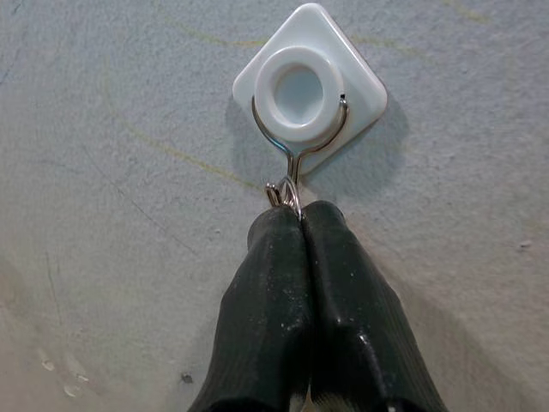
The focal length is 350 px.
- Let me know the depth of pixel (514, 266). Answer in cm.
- Approx. 10.1 centimeters
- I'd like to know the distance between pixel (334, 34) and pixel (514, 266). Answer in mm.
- Approx. 87 millimeters
